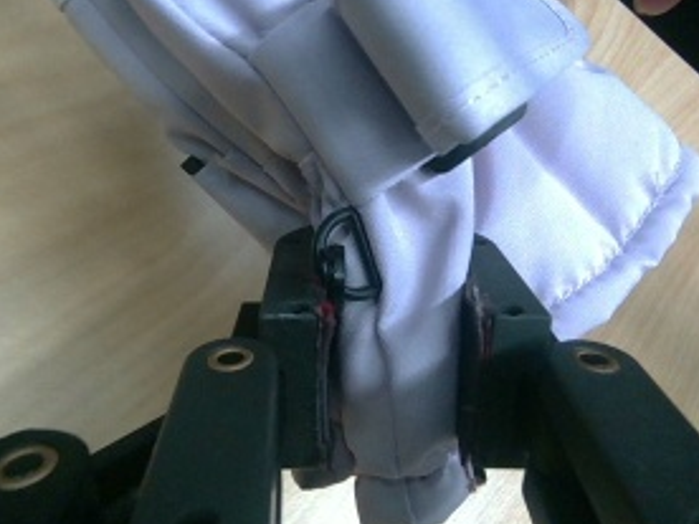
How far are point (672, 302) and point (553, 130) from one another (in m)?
0.219

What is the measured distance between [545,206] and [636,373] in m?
0.049

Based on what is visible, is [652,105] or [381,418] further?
[652,105]

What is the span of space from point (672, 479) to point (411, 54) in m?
0.057

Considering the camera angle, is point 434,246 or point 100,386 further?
point 100,386

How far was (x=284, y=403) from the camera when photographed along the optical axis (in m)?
0.076

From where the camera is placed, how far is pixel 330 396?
0.292ft

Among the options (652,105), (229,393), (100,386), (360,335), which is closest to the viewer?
(229,393)

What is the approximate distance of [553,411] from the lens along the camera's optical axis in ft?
0.232

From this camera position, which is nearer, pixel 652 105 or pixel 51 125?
pixel 51 125

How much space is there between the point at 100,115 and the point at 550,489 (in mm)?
210

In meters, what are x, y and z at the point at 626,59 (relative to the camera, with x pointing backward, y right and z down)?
(-0.379, 0.189, -0.139)

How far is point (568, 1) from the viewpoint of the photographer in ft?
1.265

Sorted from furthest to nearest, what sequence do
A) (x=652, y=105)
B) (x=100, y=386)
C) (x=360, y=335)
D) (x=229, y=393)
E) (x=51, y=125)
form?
1. (x=652, y=105)
2. (x=51, y=125)
3. (x=100, y=386)
4. (x=360, y=335)
5. (x=229, y=393)

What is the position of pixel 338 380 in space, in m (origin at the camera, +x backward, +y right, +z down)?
(-0.088, -0.002, 0.019)

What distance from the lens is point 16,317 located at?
0.173m

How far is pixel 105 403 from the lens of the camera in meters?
0.173

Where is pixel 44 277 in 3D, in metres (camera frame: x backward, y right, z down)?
(-0.182, -0.103, 0.005)

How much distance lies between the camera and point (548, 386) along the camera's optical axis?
7.3cm

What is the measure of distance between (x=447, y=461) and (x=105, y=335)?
0.133m

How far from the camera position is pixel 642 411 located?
0.208 ft

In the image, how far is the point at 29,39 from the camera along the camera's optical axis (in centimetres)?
21.9
